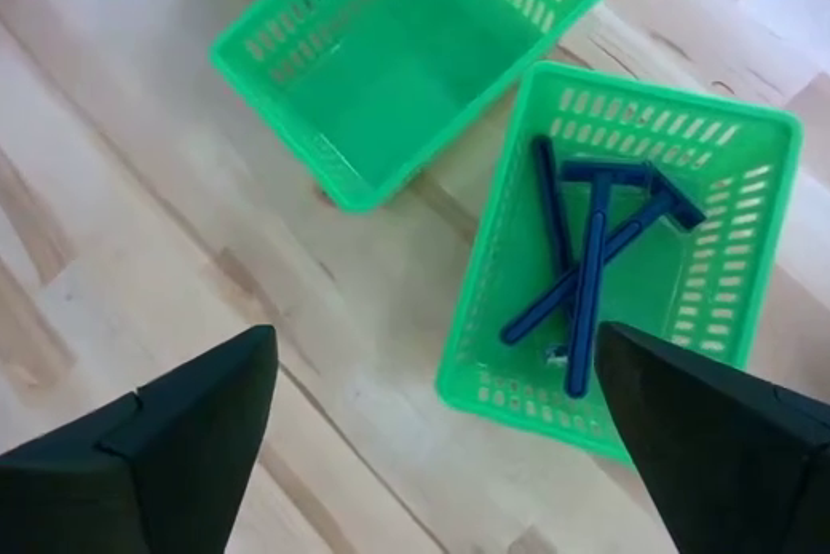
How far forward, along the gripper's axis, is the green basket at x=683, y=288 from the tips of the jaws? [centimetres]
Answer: approximately 13.4 centimetres
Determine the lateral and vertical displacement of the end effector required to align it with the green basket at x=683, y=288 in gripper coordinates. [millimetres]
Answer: right 127 millimetres, then down 44 millimetres
